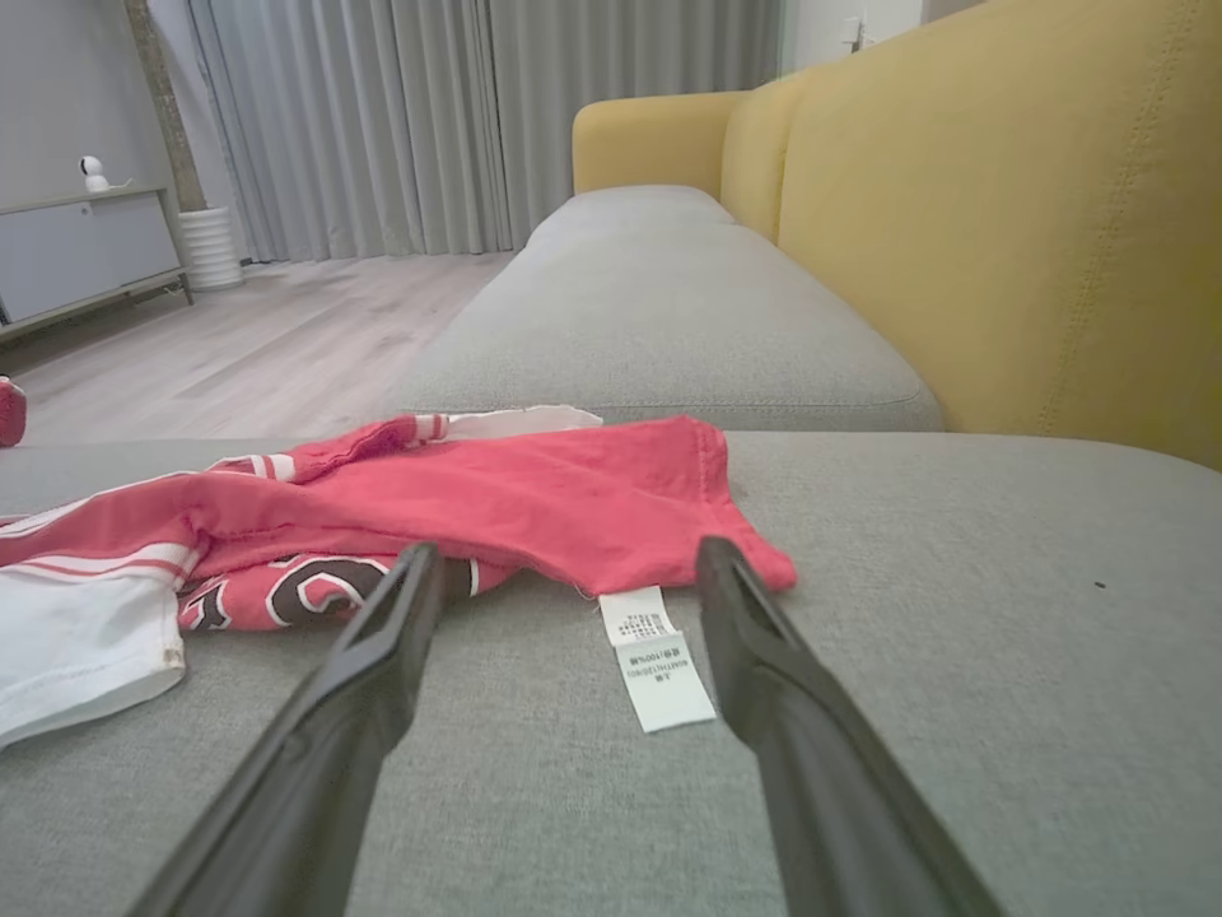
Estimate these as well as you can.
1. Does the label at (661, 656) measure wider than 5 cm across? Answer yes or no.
No
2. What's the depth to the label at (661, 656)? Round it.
0.22 m
